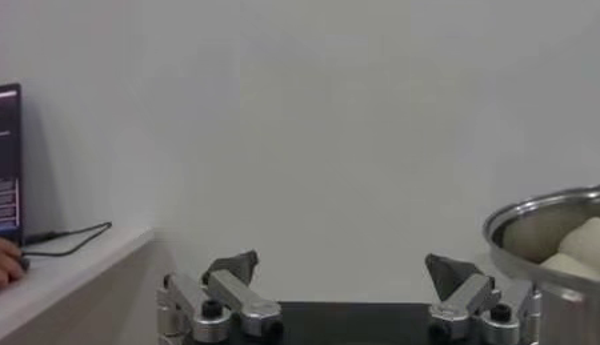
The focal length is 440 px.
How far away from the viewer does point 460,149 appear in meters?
0.637

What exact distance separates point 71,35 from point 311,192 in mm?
454

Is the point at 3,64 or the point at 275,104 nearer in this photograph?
the point at 275,104

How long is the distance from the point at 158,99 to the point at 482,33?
19.67 inches

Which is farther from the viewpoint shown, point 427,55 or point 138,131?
point 138,131

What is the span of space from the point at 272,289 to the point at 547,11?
0.584 m

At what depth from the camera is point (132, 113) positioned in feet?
2.310

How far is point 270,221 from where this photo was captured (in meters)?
0.693

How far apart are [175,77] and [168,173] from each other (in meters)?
0.150

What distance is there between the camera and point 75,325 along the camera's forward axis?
2.495 ft

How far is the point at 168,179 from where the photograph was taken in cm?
70.8

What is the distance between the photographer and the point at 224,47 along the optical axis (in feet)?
2.199

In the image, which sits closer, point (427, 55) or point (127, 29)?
point (427, 55)

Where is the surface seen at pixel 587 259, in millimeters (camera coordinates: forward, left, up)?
(399, -272, -82)

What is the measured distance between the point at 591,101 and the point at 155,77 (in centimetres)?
65.1

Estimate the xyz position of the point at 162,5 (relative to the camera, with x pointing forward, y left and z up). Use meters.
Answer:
(0.677, 0.212, 0.257)

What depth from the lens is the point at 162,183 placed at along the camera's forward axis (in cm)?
71.0

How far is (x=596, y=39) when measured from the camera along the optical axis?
1.920ft

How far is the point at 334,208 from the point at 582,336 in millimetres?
432

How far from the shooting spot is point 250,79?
670 mm

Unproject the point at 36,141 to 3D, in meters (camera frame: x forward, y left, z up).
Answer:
(0.733, 0.426, 0.050)
